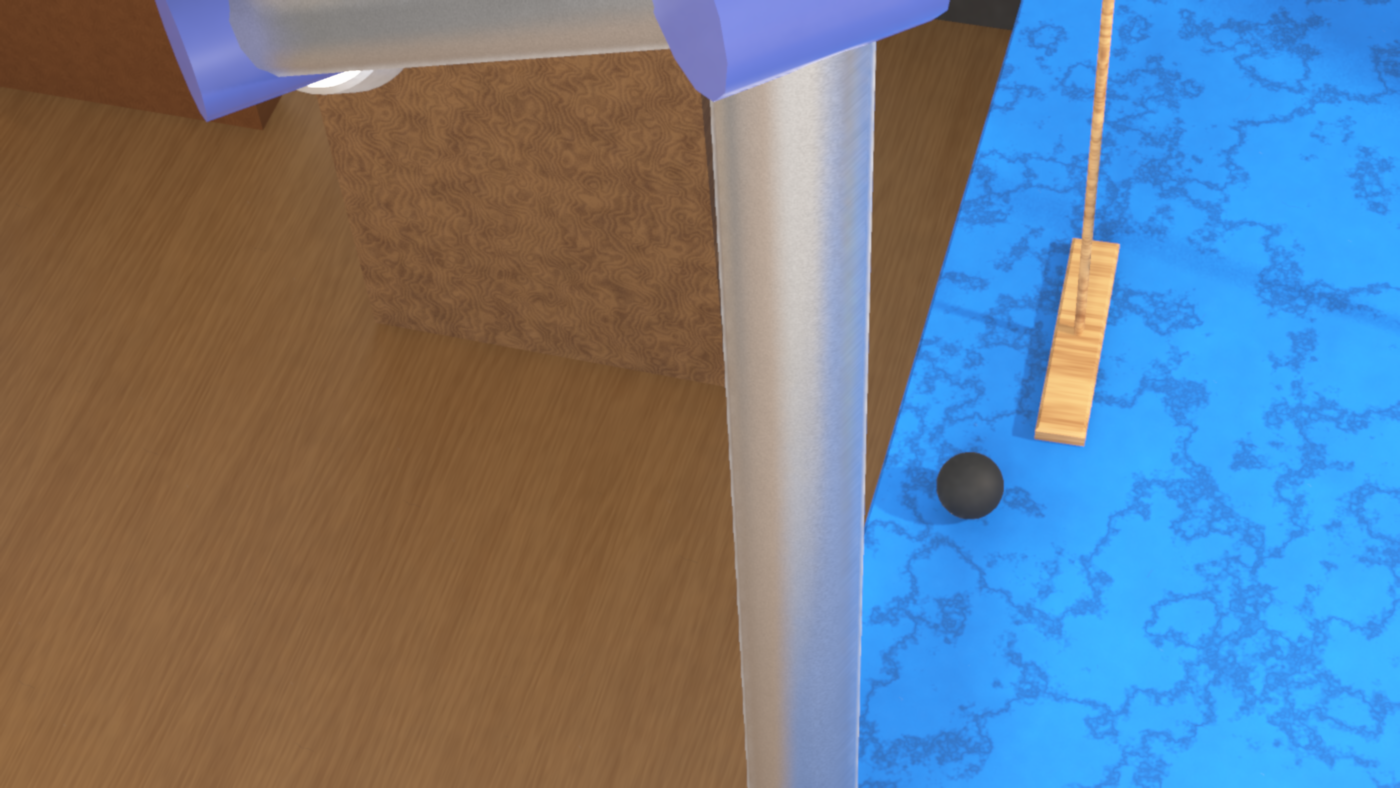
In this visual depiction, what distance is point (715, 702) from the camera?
245.8 cm

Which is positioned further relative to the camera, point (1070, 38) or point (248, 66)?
point (1070, 38)

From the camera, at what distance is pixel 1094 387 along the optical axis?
148.0 cm

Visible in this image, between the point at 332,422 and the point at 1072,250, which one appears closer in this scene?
the point at 1072,250

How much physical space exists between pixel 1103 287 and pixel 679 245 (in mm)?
1065

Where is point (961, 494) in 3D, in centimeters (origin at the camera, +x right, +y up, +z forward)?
(15.2, -5.8, 140.2)

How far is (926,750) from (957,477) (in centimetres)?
16.6

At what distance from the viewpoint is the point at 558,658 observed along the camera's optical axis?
2.504m

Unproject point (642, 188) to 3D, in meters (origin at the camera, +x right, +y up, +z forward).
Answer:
(-0.059, 0.212, 2.491)

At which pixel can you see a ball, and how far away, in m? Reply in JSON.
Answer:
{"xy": [970, 485], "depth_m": 1.401}

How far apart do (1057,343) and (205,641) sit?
1319mm

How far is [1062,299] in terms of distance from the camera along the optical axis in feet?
4.979

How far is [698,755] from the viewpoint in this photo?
7.942 ft

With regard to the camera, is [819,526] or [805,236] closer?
[805,236]

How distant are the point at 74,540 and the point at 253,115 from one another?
635 mm

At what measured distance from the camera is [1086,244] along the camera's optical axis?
1.431 m

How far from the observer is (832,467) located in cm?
81.9

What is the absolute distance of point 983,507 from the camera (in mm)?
1406
